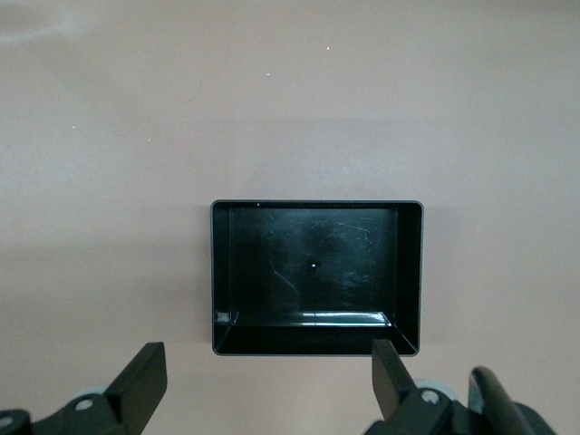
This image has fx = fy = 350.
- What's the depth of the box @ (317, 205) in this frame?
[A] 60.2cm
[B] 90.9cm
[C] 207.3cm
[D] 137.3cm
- A
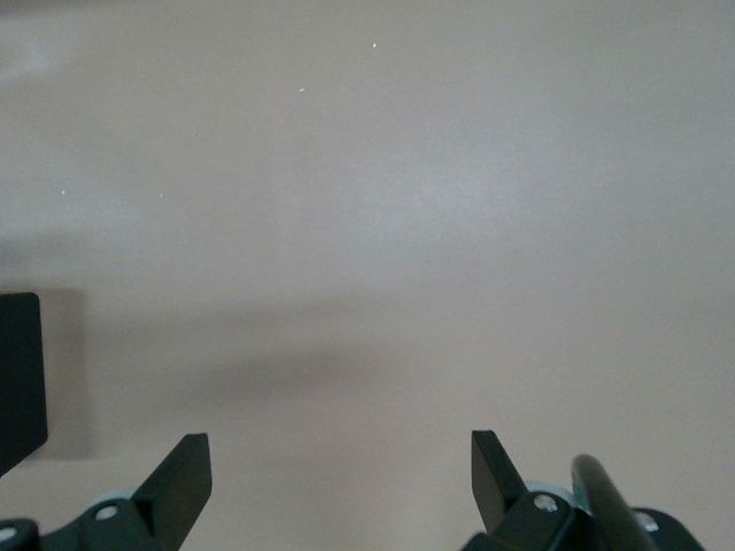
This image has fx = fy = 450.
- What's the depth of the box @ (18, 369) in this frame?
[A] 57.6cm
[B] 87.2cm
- A
